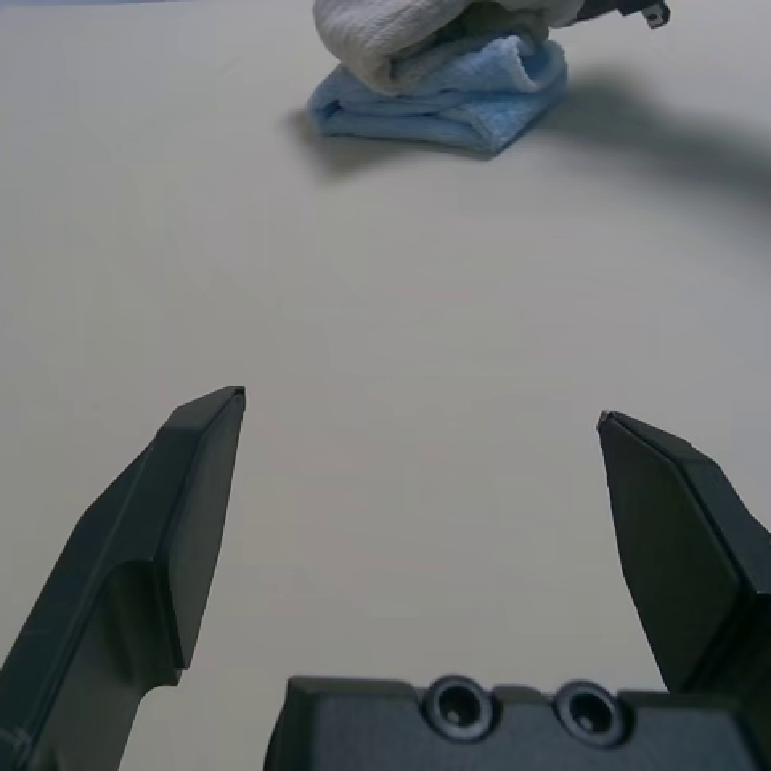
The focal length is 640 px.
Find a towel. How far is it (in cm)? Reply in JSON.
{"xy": [487, 95], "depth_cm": 38.8}
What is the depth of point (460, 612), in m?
0.205
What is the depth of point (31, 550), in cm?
26.0
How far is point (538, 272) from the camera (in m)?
0.315
